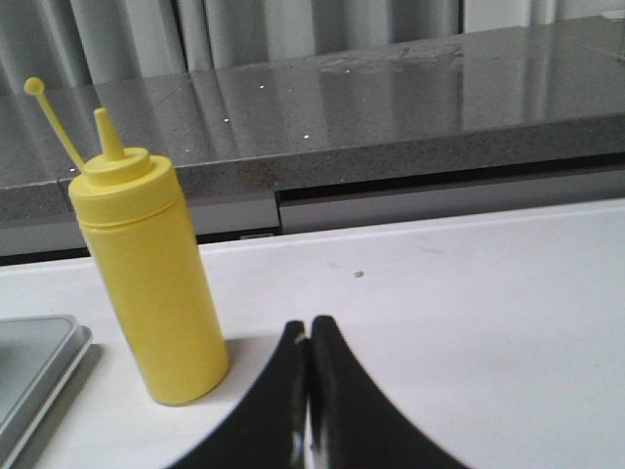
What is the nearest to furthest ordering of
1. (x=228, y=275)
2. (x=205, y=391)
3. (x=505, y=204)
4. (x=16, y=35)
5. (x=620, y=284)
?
(x=205, y=391)
(x=620, y=284)
(x=228, y=275)
(x=505, y=204)
(x=16, y=35)

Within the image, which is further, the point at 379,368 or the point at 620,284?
the point at 620,284

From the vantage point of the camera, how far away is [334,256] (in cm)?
48.5

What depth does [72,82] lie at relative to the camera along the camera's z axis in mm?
1092

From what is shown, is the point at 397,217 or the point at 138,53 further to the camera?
the point at 138,53

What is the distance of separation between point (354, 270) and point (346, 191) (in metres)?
0.116

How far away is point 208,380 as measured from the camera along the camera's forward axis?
0.333 meters

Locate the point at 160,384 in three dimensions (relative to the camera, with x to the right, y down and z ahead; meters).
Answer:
(-0.101, 0.109, 0.328)

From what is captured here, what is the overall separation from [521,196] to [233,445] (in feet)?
1.700

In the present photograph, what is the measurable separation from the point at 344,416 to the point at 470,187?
1.578 feet

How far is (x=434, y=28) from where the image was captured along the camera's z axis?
1033 mm

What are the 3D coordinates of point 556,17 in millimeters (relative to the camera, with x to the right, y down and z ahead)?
(503, -419, 988)

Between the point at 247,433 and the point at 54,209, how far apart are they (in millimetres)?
532

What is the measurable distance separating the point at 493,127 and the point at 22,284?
0.519 meters

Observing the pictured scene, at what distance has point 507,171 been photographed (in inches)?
20.50

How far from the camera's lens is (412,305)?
0.401 meters

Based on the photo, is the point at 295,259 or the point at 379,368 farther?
the point at 295,259

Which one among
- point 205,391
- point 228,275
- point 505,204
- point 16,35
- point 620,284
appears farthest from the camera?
point 16,35

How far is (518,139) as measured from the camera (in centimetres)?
47.3

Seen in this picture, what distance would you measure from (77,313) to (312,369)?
0.438 metres

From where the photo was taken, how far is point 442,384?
324mm

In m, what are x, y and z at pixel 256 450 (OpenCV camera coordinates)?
(-0.007, 0.030, 0.064)

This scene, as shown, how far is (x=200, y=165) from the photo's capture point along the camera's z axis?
50.1 cm
